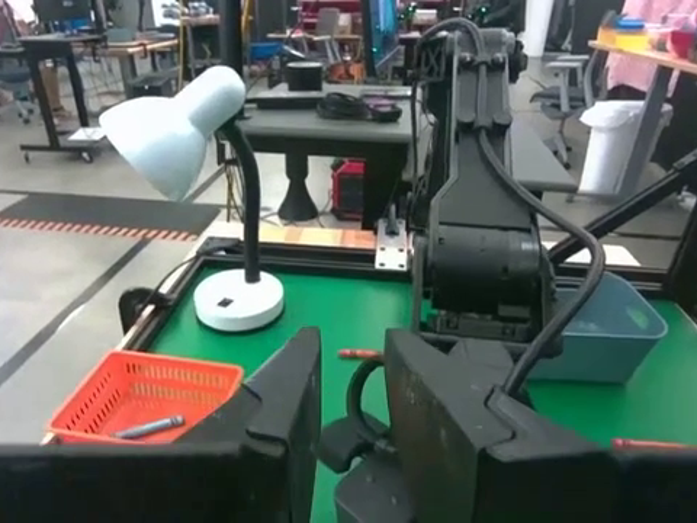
Tell me the distance between the camera and pixel (164, 372).
Estimated at 484mm.
closest to cam between pixel (7, 413) and pixel (156, 424)?
It's pixel (156, 424).
Find how much deeper pixel (298, 186) is than pixel (498, 302) in this image.
By about 2551mm.
